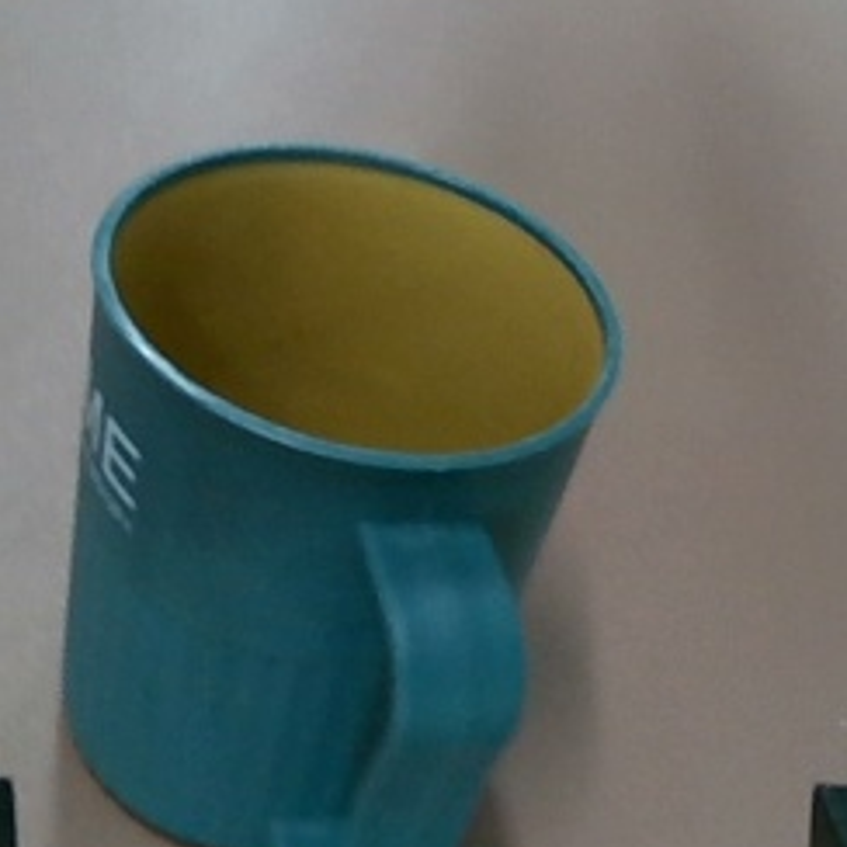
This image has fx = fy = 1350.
[INFO] length of the cup located at 348,355: 11.8 centimetres
[INFO] the cup located at 348,355 distance from lens: 24.8 centimetres
